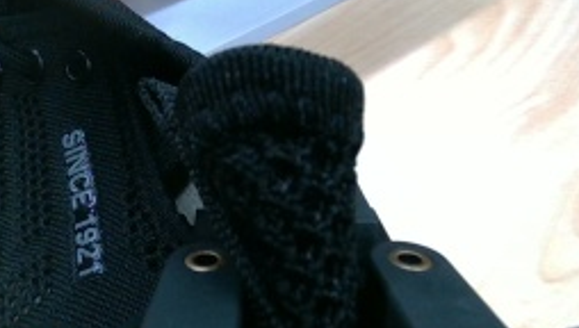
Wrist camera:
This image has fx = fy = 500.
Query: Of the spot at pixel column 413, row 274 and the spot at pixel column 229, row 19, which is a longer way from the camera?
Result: My answer is the spot at pixel column 229, row 19.
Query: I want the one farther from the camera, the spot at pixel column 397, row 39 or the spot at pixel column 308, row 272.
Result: The spot at pixel column 397, row 39, it's more distant.
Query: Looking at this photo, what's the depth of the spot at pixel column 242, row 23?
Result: Estimated at 32.6 cm.
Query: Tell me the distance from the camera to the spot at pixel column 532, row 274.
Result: Close to 22.2 cm.
